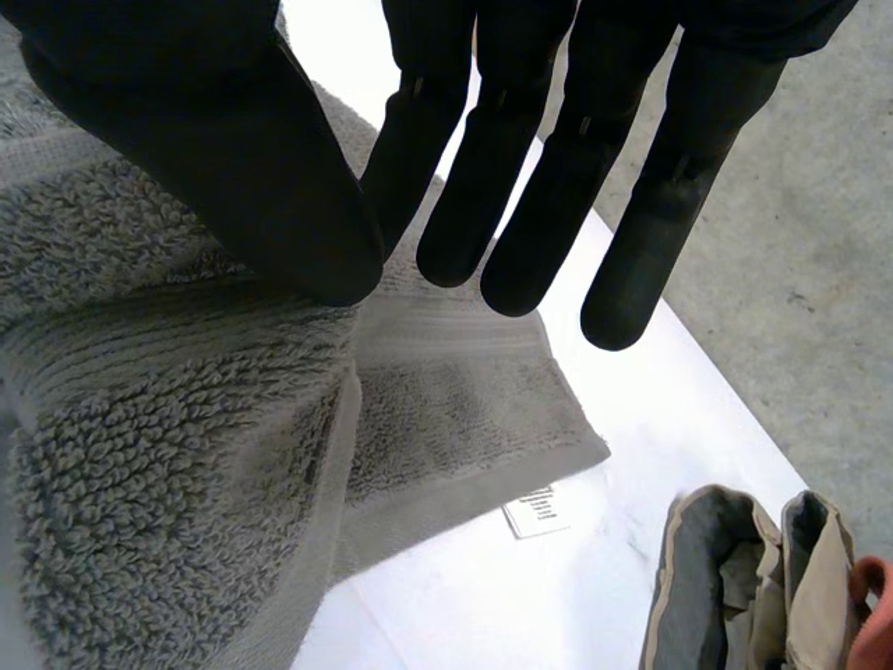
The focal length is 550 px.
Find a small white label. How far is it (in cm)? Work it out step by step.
Pixel: (535, 515)
Edge pixels: (529, 494), (543, 534)
Size in pixels = sqrt((543 - 529)**2 + (534 - 494)**2) = 42 px
Real size ~ 1.8 cm
Depth = focal length * real size / size in pixels = 550 * 1.8 / 42 = 23.6 cm
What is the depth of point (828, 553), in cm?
27.9
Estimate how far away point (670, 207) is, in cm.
11.5
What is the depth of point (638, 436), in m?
0.371
